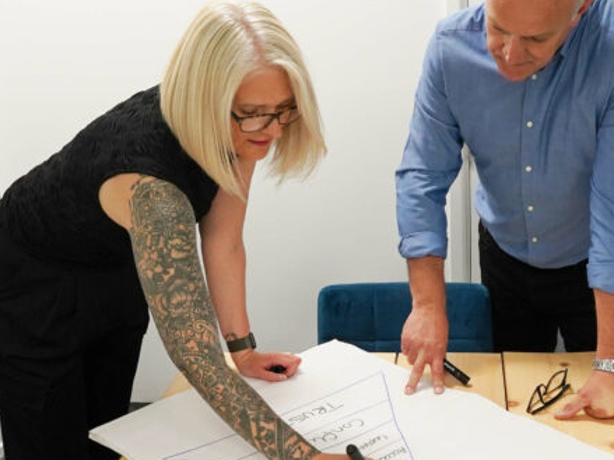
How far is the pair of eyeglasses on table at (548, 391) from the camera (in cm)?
171.4
